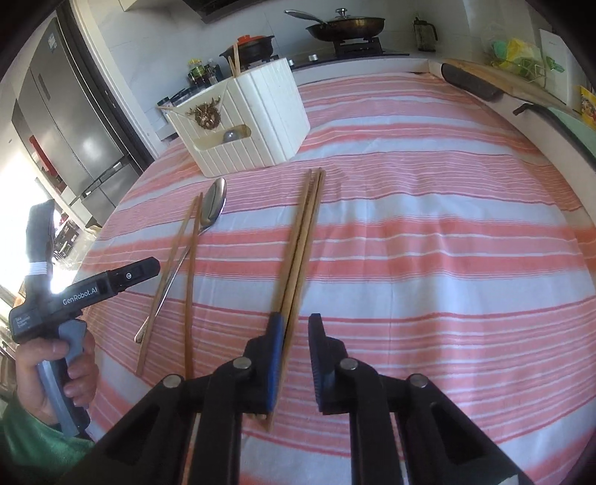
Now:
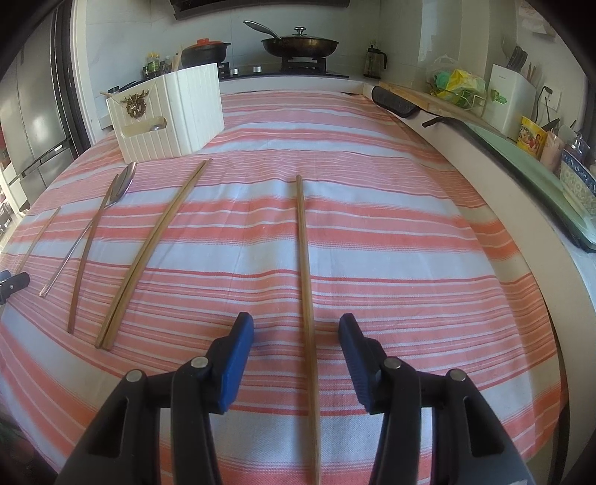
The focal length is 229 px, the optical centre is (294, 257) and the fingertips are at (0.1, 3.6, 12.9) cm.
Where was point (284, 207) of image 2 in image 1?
[426, 232]
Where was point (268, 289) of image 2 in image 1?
[430, 335]
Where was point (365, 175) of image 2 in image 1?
[483, 182]
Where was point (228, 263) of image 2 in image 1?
[382, 307]
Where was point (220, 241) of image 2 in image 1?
[366, 278]
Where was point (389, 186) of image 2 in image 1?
[507, 195]
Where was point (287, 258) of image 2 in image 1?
[446, 299]
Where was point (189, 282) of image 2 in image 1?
[341, 332]
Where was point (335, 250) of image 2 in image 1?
[481, 283]
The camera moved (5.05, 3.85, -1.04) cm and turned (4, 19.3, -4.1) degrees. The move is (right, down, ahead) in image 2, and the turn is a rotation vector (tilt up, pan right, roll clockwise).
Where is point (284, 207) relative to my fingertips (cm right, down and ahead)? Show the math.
In image 1: (426, 232)
Lens distortion: too large to triangulate
Depth by eye ≈ 18.6 cm
Right of the camera = (x − centre x) × depth ÷ focal length = (284 − 294) × 18.6 ÷ 229 = -0.8 cm
Down from the camera = (y − centre y) × depth ÷ focal length = (207 − 257) × 18.6 ÷ 229 = -4.1 cm
Offset = (right, down, depth) − fingertips = (-0.8, -4.1, 18.6) − (0.1, 3.6, 12.9) = (-0.9, -7.7, 5.7) cm
Between the fingers? no
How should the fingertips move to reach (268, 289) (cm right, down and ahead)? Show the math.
In image 1: (430, 335)
Lens distortion: too large to triangulate
Depth by eye ≈ 13.6 cm
Right of the camera = (x − centre x) × depth ÷ focal length = (268 − 294) × 13.6 ÷ 229 = -1.5 cm
Down from the camera = (y − centre y) × depth ÷ focal length = (289 − 257) × 13.6 ÷ 229 = 1.9 cm
Offset = (right, down, depth) − fingertips = (-1.5, 1.9, 13.6) − (0.1, 3.6, 12.9) = (-1.6, -1.7, 0.7) cm
Between the fingers? maybe
